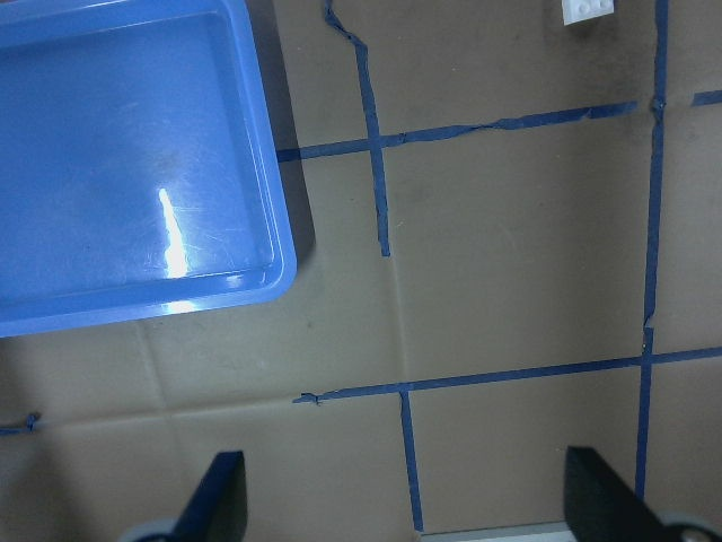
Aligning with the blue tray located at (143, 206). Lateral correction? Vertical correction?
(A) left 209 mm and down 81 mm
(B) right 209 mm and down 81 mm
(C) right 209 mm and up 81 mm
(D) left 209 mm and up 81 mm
(D) left 209 mm and up 81 mm
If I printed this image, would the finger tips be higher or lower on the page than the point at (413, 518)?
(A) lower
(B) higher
(B) higher
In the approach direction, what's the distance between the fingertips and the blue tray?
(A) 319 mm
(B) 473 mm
(A) 319 mm
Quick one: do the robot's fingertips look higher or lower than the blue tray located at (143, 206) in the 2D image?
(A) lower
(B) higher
(A) lower
